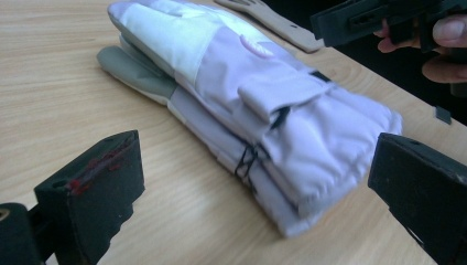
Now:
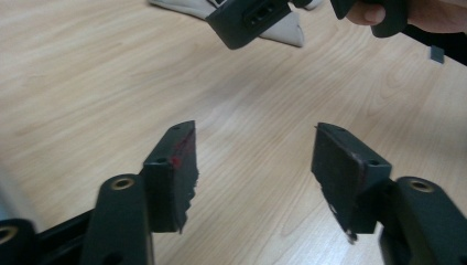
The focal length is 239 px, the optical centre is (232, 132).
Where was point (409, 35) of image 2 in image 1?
[409, 92]
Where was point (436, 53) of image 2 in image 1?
[442, 114]
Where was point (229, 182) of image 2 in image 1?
[160, 206]
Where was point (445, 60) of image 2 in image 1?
[452, 122]
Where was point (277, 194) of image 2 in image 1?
[223, 236]
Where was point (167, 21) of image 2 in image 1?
hidden
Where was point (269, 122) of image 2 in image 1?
hidden
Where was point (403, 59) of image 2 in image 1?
[406, 112]
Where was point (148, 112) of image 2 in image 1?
[89, 105]
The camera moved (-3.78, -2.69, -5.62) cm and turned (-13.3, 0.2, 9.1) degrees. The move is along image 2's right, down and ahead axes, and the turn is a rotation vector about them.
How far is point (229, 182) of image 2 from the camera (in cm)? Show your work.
In image 1: (160, 206)
Lens distortion: small
Corrected for the turn = (160, 206) rotated by (13.3, -0.2, -9.1) degrees = (170, 158)
Parallax in x = 170 - 229 = -59 px
Pixels from centre = 170 - 232 = -62 px
Depth = (focal length * move right - pixels from centre * move ahead) / parallax = (239 * (-3.78) - (-62) * (-5.62)) / (-59) = (-903.42 - 348.44) / (-59) = -1251.86 / (-59) = 21.2 cm
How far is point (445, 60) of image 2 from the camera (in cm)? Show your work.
In image 1: (452, 122)
Lens distortion: small
Corrected for the turn = (452, 122) rotated by (13.3, -0.2, -9.1) degrees = (454, 28)
Parallax in y = 28 - 60 = -32 px
Pixels from centre = 28 - 132 = -104 px
Depth = (focal length * move down - pixels from centre * move ahead) / parallax = (239 * (-2.69) - (-104) * (-5.62)) / (-32) = (-642.91 - 584.48) / (-32) = -1227.39 / (-32) = 38.4 cm
